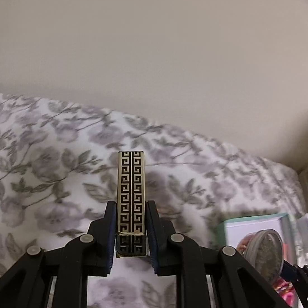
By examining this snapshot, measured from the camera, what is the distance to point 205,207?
0.299 m

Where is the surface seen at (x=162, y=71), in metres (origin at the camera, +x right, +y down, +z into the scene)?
(0.023, -0.183, 0.351)

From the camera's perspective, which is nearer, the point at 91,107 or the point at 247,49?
the point at 247,49

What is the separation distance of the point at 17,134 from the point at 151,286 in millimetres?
393

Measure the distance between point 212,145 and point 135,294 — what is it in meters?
0.365

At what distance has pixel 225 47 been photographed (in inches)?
11.68

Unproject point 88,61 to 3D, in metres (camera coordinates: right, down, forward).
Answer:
(-0.143, -0.217, 0.336)

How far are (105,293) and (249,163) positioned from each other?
1.446ft

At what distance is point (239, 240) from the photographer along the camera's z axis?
26.8 cm

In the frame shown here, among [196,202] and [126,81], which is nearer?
[196,202]

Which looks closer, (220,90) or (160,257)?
(160,257)

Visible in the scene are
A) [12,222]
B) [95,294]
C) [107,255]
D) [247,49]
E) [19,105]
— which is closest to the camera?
[107,255]

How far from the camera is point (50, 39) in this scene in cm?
28.8

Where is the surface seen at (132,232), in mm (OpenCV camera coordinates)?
(-13, 51, 103)

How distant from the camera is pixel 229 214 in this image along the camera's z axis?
0.989 ft

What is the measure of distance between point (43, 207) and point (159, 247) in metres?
0.231

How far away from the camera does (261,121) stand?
408 mm

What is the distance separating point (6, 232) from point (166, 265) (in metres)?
0.261

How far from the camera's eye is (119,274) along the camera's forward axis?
0.192 metres

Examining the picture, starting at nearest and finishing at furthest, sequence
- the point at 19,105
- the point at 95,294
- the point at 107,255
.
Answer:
the point at 107,255 → the point at 95,294 → the point at 19,105

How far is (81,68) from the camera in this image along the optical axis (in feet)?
1.135

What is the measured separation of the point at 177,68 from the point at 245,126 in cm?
23.9

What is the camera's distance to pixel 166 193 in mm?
298
